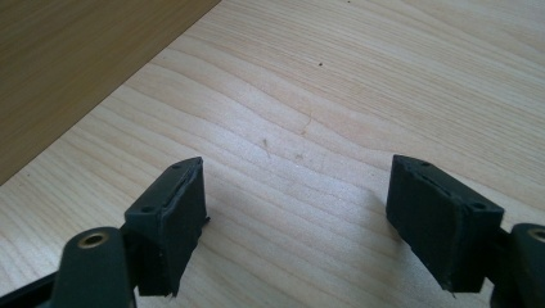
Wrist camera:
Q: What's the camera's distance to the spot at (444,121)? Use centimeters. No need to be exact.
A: 13 centimeters
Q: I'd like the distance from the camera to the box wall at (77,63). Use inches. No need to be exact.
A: 5 inches
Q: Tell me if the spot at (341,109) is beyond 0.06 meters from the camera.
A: yes
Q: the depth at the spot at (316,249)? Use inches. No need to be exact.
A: 4 inches
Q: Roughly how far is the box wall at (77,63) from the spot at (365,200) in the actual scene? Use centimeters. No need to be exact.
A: 13 centimeters
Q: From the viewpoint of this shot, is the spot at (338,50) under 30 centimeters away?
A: yes
